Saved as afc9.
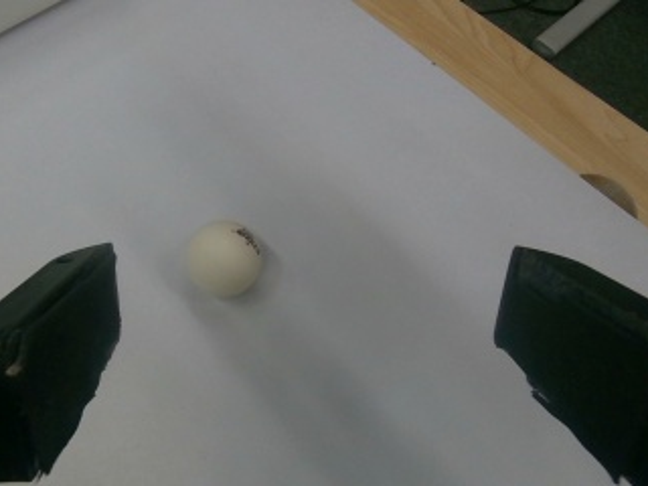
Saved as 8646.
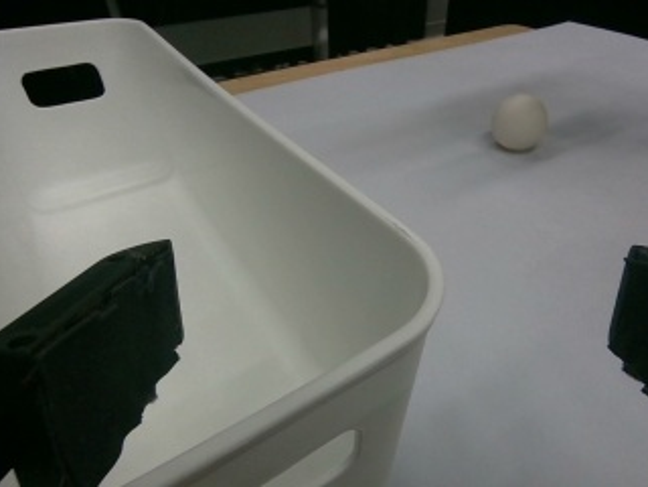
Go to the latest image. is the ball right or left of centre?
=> right
